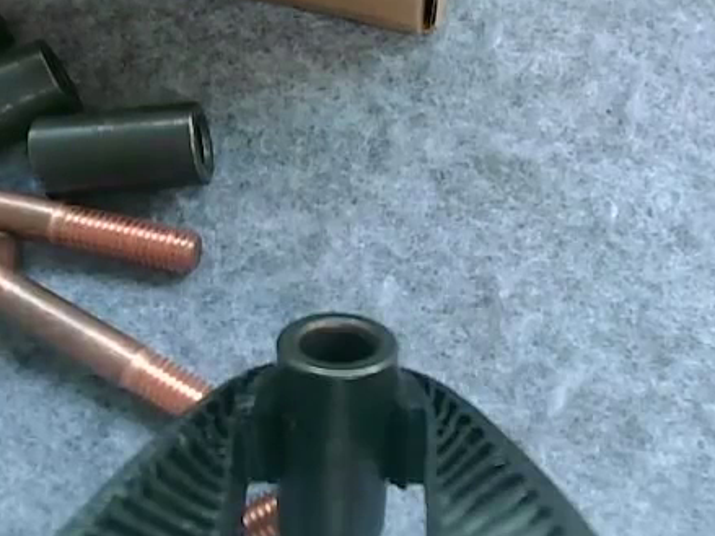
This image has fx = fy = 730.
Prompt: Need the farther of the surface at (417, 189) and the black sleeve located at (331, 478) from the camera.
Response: the surface at (417, 189)

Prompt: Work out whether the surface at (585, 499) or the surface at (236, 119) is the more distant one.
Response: the surface at (236, 119)

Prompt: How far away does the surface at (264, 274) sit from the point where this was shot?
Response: 16.2 centimetres

